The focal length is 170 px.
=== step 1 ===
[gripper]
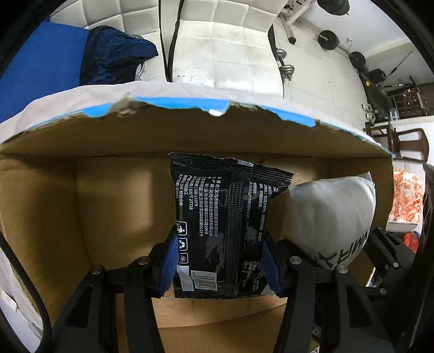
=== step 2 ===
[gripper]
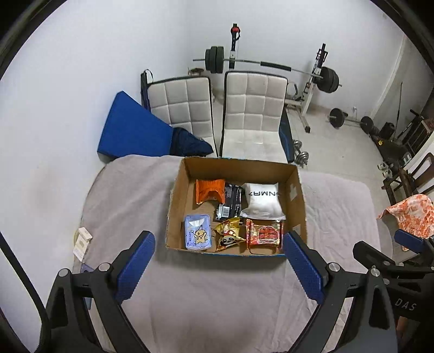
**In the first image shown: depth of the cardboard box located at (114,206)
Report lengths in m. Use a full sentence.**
The scene depth at the cardboard box located at (114,206) is 0.139 m.

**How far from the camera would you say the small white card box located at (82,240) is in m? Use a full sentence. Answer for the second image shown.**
By my estimate, the small white card box located at (82,240) is 0.386 m from the camera.

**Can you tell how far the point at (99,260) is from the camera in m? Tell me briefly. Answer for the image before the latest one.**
The point at (99,260) is at a depth of 0.136 m.

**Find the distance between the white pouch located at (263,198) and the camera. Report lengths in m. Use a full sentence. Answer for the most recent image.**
The estimated depth of the white pouch located at (263,198) from the camera is 0.439 m.

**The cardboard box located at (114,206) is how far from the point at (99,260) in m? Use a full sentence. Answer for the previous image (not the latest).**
A string stretched from the point at (99,260) to the cardboard box located at (114,206) would measure 0.070 m.

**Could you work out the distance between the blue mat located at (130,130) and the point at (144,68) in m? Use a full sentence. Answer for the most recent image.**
Between the blue mat located at (130,130) and the point at (144,68), the distance is 0.421 m.

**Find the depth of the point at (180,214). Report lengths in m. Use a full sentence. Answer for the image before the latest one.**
Along the camera's viewing axis, the point at (180,214) is 0.099 m out.

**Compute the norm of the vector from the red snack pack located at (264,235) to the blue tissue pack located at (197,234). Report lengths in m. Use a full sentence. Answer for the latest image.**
Measured in 3D, the distance from the red snack pack located at (264,235) to the blue tissue pack located at (197,234) is 0.180 m.

